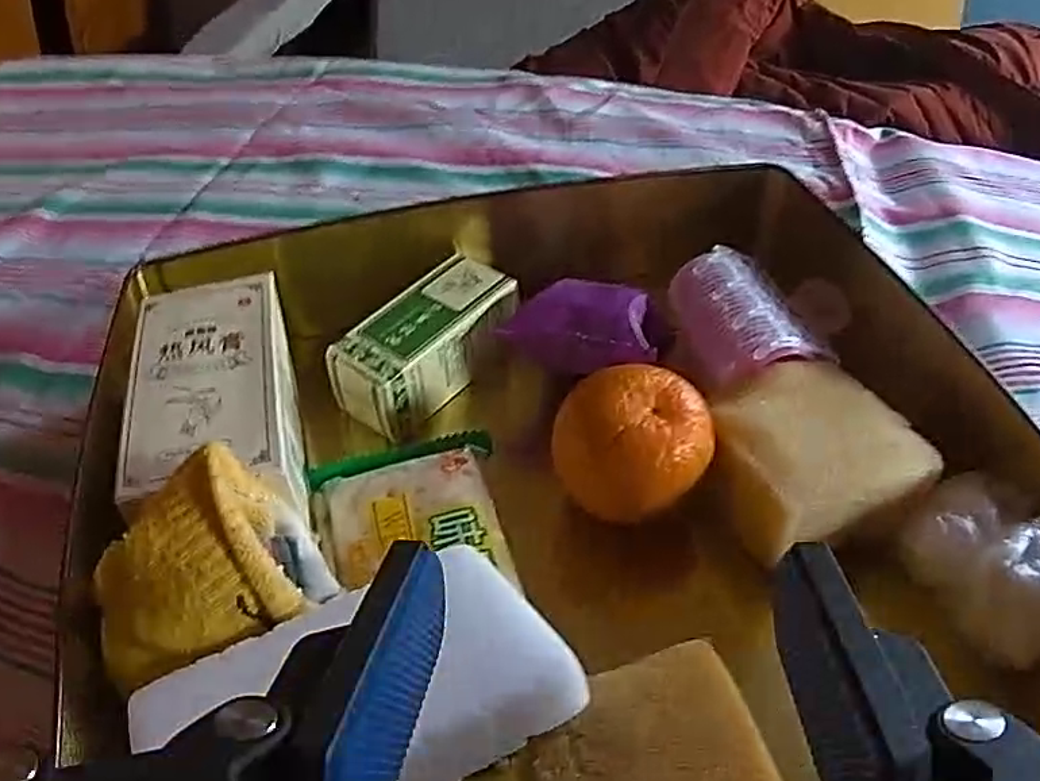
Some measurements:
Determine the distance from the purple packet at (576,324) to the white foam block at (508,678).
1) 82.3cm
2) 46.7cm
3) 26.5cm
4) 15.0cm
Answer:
4) 15.0cm
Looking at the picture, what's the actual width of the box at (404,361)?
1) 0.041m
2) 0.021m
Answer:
1) 0.041m
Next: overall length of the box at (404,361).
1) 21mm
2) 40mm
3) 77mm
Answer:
3) 77mm
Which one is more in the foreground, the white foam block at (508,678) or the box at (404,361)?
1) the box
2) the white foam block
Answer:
2) the white foam block
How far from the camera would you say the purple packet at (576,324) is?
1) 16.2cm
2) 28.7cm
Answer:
2) 28.7cm
